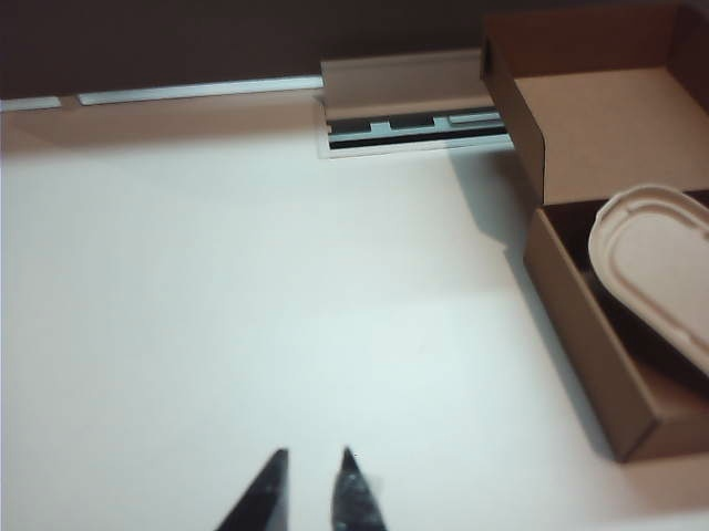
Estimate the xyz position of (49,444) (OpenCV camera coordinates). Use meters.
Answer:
(-0.212, 0.120, 0.339)

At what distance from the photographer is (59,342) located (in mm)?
396

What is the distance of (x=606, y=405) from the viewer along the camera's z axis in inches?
12.86

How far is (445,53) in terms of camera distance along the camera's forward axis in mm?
602

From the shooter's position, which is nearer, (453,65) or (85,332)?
(85,332)

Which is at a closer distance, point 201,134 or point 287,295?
point 287,295

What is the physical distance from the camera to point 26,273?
447 millimetres

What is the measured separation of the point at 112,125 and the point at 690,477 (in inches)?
26.01

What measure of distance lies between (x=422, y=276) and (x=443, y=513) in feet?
0.628

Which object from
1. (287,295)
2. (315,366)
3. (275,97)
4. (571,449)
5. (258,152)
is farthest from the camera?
(275,97)

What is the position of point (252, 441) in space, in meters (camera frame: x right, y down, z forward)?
(-0.075, 0.117, 0.336)

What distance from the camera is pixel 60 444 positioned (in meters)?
0.339

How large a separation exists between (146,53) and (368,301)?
423 millimetres

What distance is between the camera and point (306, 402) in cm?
35.5

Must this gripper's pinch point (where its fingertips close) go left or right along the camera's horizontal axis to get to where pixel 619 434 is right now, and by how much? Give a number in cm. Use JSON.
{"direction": "right", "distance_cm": 16.9}

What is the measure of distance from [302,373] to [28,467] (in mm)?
187

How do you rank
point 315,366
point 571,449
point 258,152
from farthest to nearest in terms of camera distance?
1. point 258,152
2. point 315,366
3. point 571,449

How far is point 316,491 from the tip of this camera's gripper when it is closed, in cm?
24.2

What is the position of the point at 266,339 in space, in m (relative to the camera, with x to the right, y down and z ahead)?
(-0.076, 0.057, 0.392)

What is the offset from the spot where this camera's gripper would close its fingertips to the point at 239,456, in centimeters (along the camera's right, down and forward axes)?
(-7.2, 8.6, 23.5)

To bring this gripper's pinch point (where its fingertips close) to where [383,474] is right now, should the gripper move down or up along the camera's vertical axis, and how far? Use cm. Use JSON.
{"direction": "down", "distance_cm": 9.4}

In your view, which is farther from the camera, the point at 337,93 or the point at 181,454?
the point at 337,93

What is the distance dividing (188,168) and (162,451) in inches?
12.53

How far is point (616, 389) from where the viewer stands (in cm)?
31.2

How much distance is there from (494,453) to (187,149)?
1.487 feet

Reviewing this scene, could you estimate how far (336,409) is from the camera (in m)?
0.350

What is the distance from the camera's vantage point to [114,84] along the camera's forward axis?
62.3 cm
